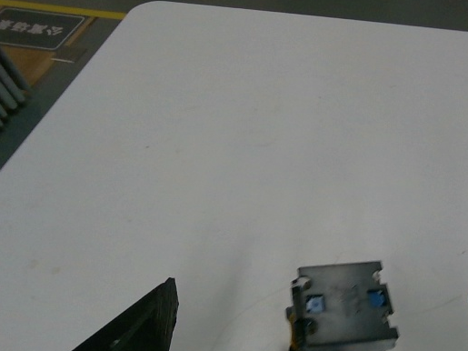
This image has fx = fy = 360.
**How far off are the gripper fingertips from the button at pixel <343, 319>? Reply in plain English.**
0.7 inches in a straight line.

